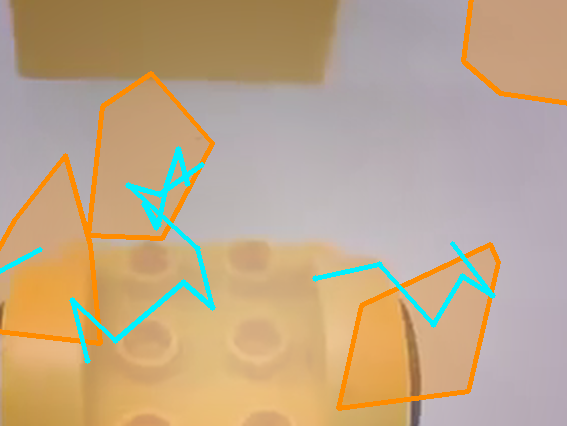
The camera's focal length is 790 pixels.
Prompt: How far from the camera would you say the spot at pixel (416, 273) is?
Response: 162 millimetres

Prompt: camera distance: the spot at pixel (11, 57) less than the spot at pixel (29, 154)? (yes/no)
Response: no

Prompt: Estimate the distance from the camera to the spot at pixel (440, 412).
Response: 138 millimetres

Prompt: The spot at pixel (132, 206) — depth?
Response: 170 millimetres

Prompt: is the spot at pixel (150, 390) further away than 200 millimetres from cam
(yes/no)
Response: no

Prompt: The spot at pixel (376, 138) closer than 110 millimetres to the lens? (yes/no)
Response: no

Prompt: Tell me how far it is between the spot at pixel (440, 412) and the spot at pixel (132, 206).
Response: 77 millimetres

